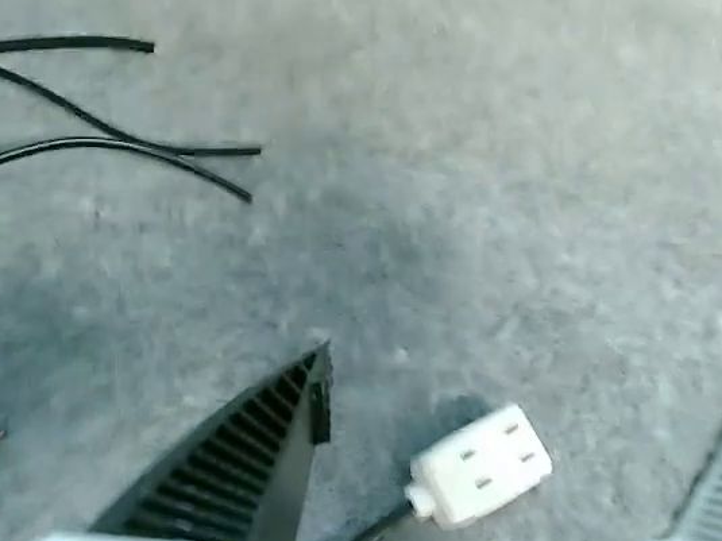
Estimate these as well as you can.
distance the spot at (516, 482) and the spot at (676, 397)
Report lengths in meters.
They're about 0.073 metres apart.
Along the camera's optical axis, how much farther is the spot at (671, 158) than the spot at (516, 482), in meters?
The gap is 0.089 metres.
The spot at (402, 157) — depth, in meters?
Around 0.381 metres.
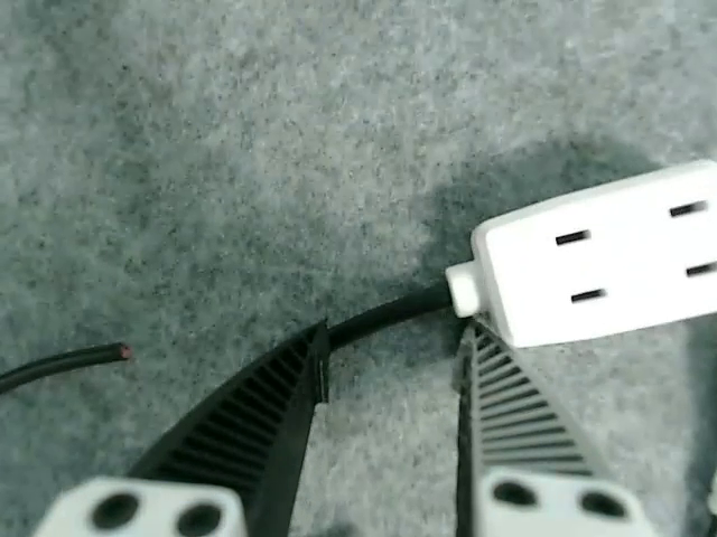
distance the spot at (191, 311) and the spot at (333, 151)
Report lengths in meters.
They're about 0.072 metres apart.
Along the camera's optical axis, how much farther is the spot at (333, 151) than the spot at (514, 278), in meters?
The gap is 0.037 metres.
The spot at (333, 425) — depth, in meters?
Around 0.151 metres.
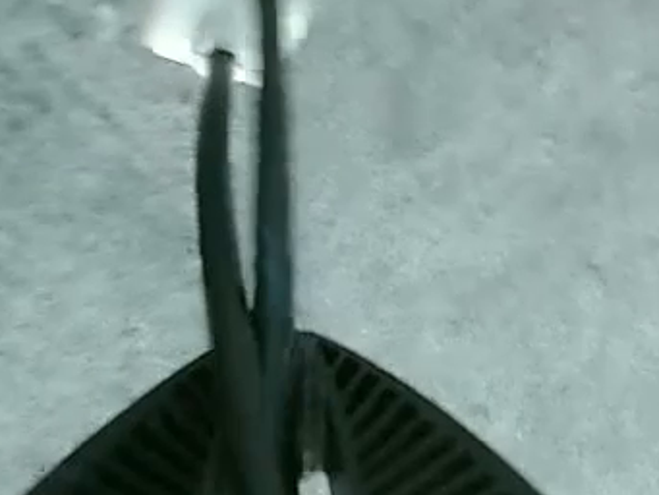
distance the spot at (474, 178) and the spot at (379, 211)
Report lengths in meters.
They're about 0.029 metres apart.
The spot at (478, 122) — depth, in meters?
Around 0.241 metres.
